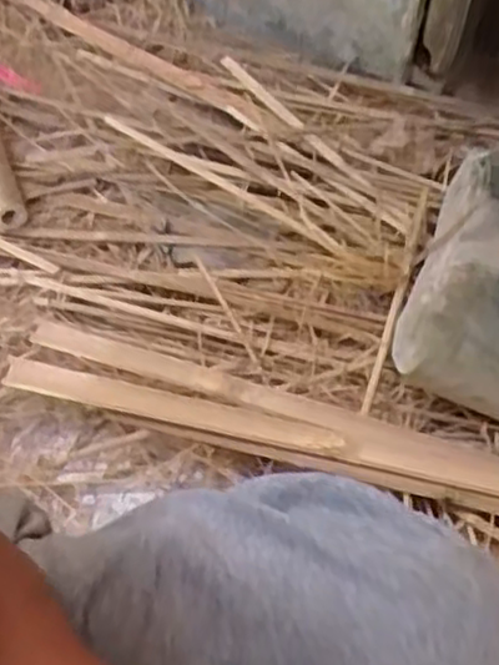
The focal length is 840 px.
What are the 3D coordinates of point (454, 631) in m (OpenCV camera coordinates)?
(0.094, 0.138, 0.397)

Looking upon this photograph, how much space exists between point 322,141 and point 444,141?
16.5cm

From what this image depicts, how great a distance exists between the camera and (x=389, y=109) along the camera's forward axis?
43.52 inches

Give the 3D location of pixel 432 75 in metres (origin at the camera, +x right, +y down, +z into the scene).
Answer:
(0.243, -0.342, 1.122)

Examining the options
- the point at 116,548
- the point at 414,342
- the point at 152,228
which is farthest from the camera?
the point at 152,228

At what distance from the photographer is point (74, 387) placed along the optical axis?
859 mm

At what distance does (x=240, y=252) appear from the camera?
3.294 feet

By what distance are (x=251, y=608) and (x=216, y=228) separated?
656 millimetres

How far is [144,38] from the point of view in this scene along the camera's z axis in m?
1.170

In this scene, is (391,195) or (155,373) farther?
(391,195)

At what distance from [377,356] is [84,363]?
1.042ft

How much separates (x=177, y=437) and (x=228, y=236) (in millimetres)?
270

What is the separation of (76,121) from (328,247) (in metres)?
0.376

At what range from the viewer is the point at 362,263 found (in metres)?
0.967

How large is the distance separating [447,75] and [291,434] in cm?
55.7

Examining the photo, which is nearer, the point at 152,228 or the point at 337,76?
the point at 152,228

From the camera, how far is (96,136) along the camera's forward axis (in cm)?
105.9

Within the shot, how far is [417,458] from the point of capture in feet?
2.767

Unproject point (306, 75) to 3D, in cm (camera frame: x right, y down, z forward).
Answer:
(7.9, -35.7, 116.6)

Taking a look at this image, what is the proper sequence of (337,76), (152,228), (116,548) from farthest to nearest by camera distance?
(337,76) > (152,228) > (116,548)

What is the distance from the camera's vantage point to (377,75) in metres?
1.140

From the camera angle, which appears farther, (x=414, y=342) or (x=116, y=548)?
(x=414, y=342)

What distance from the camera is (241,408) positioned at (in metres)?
0.862
